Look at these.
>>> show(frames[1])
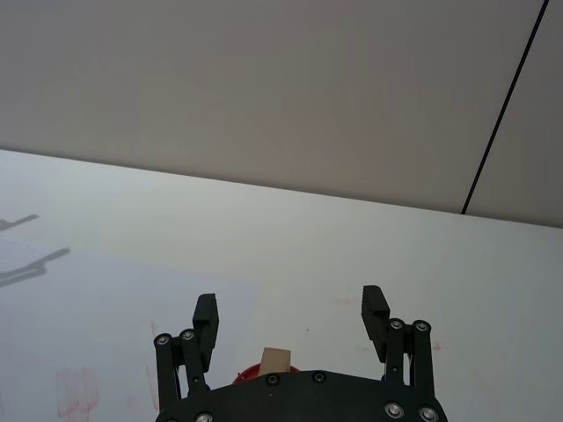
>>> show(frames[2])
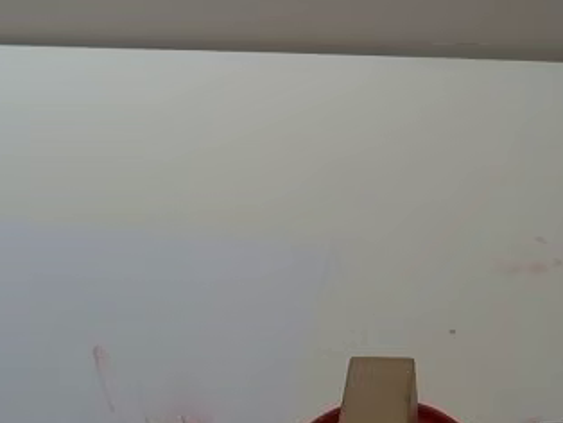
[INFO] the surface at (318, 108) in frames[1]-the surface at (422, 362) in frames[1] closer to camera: The surface at (422, 362) in frames[1].
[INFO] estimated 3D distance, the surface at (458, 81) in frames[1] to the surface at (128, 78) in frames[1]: 40.7 centimeters.
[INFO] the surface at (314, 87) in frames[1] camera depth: 41.7 centimeters.
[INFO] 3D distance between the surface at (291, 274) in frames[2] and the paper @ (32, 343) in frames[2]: 10.3 centimeters.
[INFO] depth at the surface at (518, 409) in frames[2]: 23.0 centimeters.
